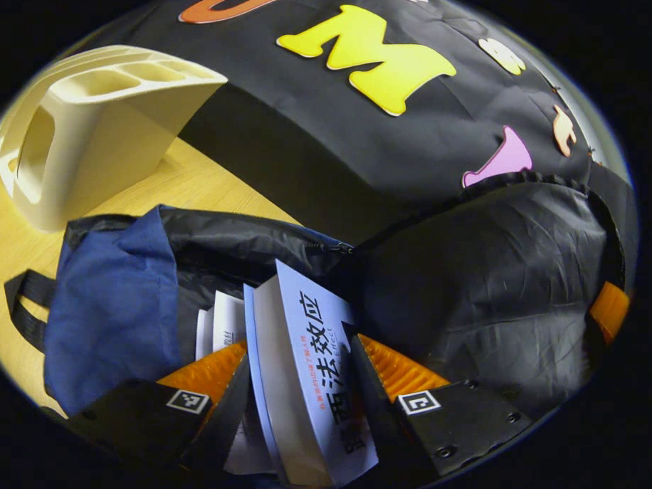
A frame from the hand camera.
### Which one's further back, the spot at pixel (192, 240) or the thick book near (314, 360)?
The spot at pixel (192, 240) is more distant.

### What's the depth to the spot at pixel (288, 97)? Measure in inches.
About 14.0 in.

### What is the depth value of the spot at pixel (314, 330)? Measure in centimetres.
12.0 cm from the camera.

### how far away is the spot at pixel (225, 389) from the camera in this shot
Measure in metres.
0.069 m.

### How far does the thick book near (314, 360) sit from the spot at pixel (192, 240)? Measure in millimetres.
122 mm or so.

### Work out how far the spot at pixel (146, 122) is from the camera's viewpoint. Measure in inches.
Looks like 5.1 in.

